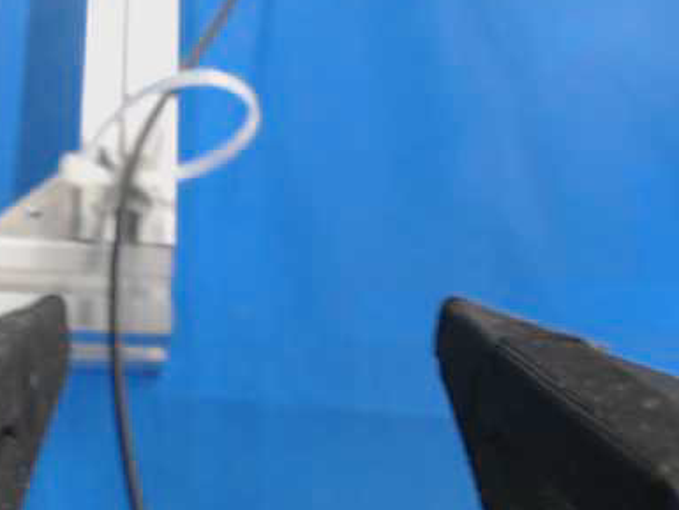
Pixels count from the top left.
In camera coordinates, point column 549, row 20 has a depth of 46 centimetres.
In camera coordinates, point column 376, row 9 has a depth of 44 centimetres.
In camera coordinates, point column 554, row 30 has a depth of 46 centimetres.
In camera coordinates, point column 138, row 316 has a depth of 31 centimetres.
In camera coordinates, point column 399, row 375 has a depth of 36 centimetres.
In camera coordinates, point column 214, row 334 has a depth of 35 centimetres.
